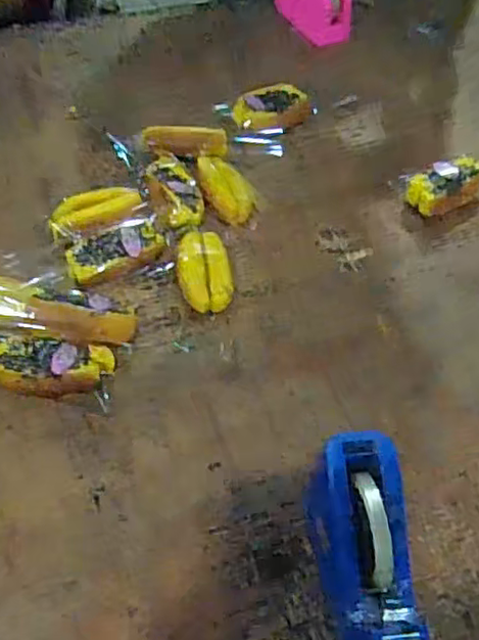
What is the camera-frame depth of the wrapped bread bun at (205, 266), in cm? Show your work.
Edges: (196, 229), (209, 314)
Actual size across the view ~ 10.8 cm
Size in pixels = sqrt((209 - 196)**2 + (314 - 229)**2) = 86 px
Focal length ~ 650 px
Depth = focal length * actual size / size in pixels = 650 * 10.8 / 86 = 81.6 cm
